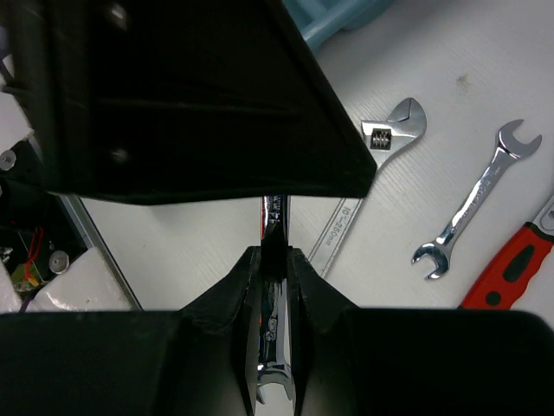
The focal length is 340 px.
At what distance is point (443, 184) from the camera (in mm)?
344

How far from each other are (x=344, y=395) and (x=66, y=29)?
0.077 meters

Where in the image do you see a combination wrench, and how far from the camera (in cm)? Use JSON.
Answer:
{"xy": [476, 194], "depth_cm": 33.4}

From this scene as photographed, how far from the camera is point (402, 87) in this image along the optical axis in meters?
0.369

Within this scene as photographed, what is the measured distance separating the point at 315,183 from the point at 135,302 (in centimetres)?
37.2

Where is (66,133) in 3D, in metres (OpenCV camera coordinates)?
(-0.044, -0.015, 0.071)

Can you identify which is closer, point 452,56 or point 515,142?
point 515,142

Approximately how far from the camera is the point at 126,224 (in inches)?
16.59

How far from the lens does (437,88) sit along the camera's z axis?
36.1cm

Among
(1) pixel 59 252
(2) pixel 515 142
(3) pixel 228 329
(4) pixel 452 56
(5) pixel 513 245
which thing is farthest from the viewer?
(1) pixel 59 252

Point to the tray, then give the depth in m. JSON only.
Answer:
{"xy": [342, 16], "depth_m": 0.302}

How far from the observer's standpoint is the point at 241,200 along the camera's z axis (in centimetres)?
39.1

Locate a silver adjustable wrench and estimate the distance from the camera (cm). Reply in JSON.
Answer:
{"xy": [382, 147], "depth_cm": 35.5}

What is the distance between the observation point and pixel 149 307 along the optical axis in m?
0.397

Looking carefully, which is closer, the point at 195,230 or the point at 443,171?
the point at 443,171

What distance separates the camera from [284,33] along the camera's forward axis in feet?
0.255

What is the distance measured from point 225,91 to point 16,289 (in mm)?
504

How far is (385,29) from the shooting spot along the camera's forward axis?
1.260 ft

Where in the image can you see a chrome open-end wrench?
(276, 379)

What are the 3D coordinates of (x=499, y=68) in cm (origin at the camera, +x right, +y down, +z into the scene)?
(23.4, -14.3, 35.0)

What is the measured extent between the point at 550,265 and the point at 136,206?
444 millimetres
